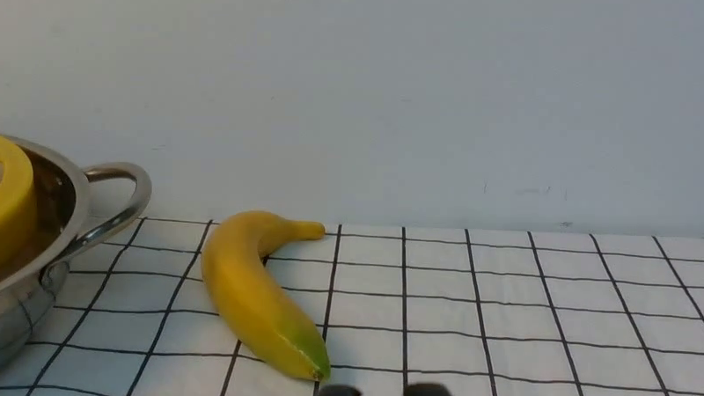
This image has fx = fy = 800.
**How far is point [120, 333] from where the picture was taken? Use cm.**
Roughly 46.1 cm

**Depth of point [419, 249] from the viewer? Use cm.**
Roughly 57.4 cm

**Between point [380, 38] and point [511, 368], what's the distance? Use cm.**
Roughly 24.2 cm

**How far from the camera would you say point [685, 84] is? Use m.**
Roughly 0.558 m

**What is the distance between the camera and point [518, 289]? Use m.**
Roughly 0.529 m

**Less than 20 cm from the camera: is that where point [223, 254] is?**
No

